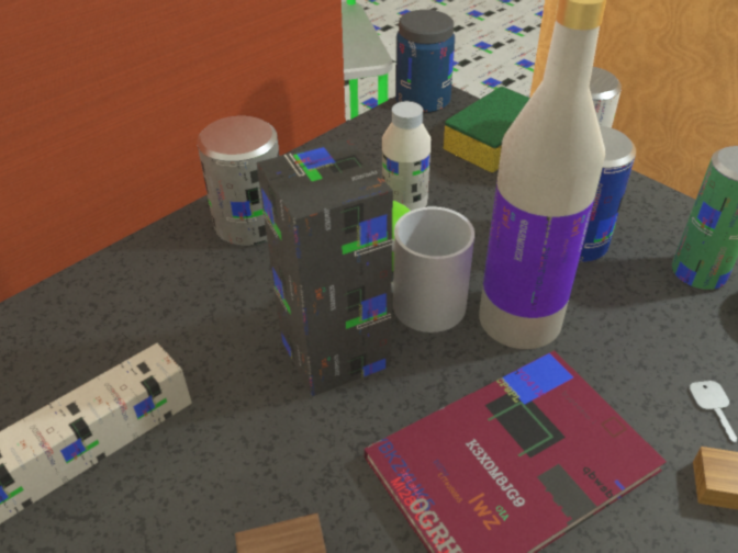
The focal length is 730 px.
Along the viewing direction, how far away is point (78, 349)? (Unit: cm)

It's roughly 64.7 centimetres from the lens.

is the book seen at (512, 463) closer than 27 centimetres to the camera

no

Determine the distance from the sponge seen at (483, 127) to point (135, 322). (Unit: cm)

I get 43.0 centimetres.

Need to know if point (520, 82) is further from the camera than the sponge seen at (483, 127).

yes

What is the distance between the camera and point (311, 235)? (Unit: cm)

Depth: 49.1 centimetres.

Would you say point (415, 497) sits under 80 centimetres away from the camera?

yes

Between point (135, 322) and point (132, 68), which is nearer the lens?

Point (135, 322) is the nearer one.

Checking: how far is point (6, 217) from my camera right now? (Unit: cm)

I'd say 86.6 centimetres.

